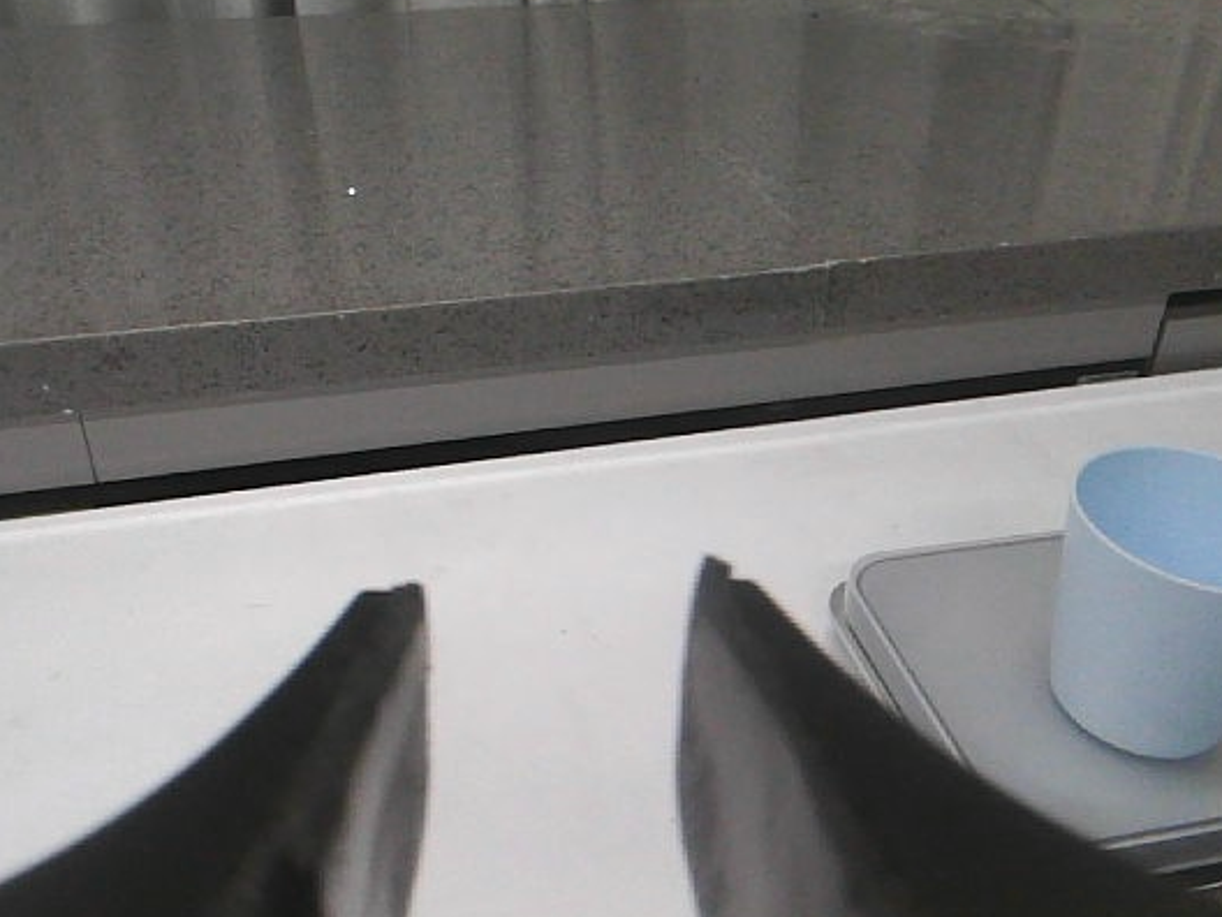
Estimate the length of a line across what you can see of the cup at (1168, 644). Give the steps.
True size ≈ 10.1 cm
Endpoints: (1155, 757), (1193, 451)
Size in pixels = √((1193 - 1155)² + (757 - 451)²) = 308 px
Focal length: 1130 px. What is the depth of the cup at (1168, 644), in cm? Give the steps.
Distance = focal length × true size / size in pixels = 1130 × 10.1 / 308 = 37.1 cm
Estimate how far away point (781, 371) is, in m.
0.616
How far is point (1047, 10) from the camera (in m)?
1.081
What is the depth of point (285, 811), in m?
0.075
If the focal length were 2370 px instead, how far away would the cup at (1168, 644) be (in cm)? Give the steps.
Distance = focal length × true size / size in pixels = 2370 × 10.1 / 308 = 77.7 cm
